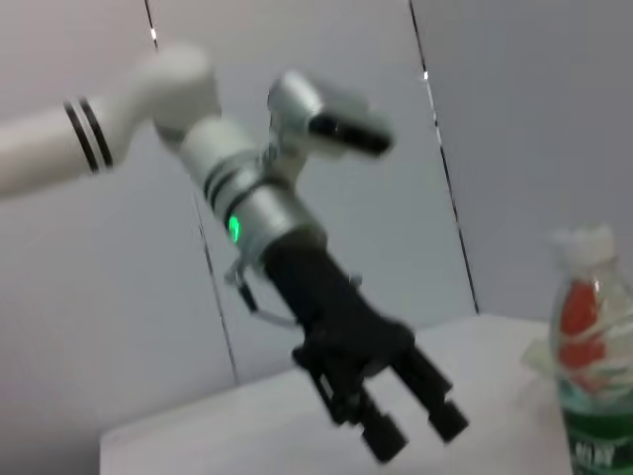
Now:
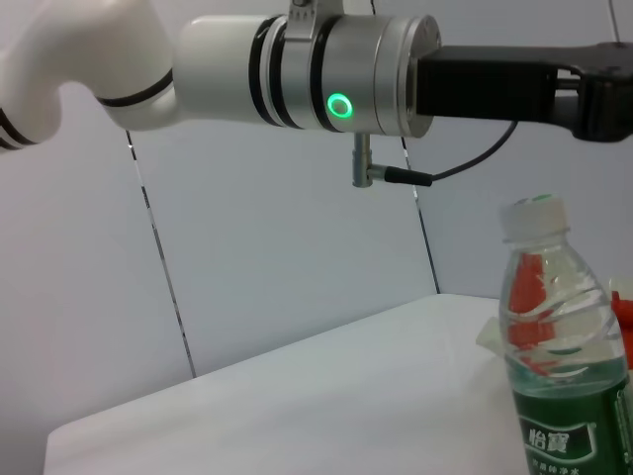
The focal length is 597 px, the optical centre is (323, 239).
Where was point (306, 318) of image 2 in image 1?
hidden
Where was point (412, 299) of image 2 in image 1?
[451, 318]
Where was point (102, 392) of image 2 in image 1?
[152, 398]
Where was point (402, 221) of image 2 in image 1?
[442, 241]
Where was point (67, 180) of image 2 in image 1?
[127, 196]
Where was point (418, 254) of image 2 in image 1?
[458, 274]
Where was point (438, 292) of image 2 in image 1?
[477, 312]
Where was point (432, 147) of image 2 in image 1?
[475, 170]
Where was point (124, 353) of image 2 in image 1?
[173, 361]
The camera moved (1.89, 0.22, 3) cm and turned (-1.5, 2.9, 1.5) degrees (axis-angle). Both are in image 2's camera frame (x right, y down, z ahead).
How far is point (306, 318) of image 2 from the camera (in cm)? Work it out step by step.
Match in image 1: hidden, so can't triangulate
Depth by eye ≈ 91.1 cm
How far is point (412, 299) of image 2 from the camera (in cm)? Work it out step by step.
Match in image 1: (451, 318)
Lens distortion: small
Corrected for the turn = (451, 318) rotated by (1.5, -2.9, -1.5) degrees = (421, 299)
Shift in x = 421 − 412 = 9 px, too small to triangulate
Depth by eye ≈ 97.3 cm
